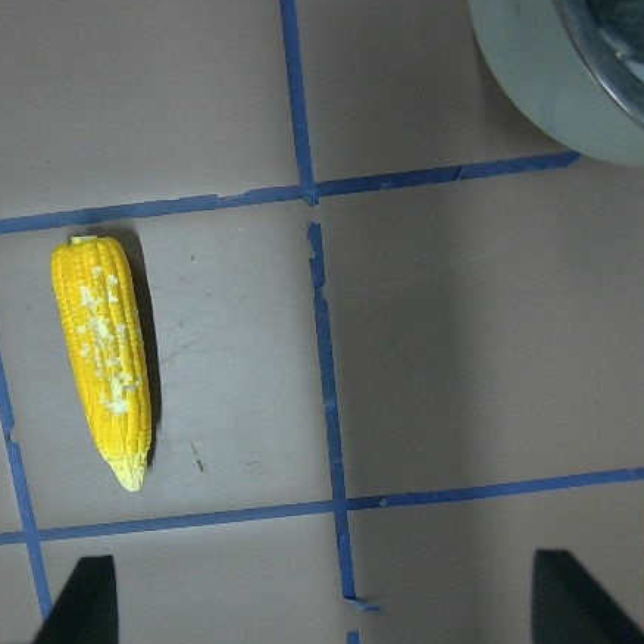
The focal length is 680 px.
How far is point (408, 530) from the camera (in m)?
0.52
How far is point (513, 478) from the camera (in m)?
0.51
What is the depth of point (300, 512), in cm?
52.1
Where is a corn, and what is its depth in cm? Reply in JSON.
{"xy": [93, 288], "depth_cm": 43.3}
